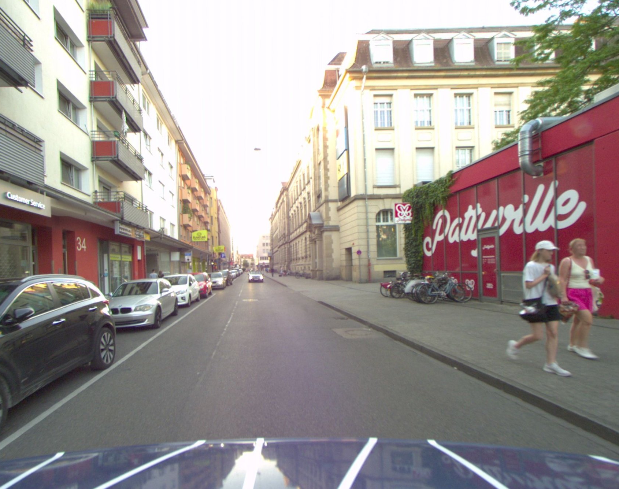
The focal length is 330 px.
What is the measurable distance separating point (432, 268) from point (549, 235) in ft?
20.2

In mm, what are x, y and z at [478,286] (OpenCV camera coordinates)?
(5994, 1587, 13151)

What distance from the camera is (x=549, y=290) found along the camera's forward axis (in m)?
4.82

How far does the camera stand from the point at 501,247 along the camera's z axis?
12.0 meters

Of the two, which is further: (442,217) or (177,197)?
(177,197)

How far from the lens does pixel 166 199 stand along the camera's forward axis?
28.9m

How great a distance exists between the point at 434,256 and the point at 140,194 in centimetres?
1814

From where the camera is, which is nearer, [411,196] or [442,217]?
[442,217]

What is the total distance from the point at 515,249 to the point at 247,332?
8721 mm

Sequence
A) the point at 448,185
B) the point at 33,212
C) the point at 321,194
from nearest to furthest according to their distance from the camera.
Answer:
the point at 33,212, the point at 448,185, the point at 321,194

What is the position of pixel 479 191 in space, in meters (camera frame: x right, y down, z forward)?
(5.91, -1.82, 13.14)

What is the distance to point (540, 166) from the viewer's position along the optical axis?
420 inches

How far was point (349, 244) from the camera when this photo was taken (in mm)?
30919

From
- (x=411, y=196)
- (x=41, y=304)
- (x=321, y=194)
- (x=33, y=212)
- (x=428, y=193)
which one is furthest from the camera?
(x=321, y=194)

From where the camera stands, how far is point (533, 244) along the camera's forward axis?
10.8m

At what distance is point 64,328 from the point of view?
13.2ft

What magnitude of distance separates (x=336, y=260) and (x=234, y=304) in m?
19.5

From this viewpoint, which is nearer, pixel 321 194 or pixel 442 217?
pixel 442 217

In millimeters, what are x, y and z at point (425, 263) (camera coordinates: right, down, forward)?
(5323, 970, 16901)

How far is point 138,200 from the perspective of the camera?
20.8 meters

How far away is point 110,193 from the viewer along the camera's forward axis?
56.5 ft

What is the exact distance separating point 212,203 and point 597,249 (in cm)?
5919

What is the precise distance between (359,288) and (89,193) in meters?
17.6
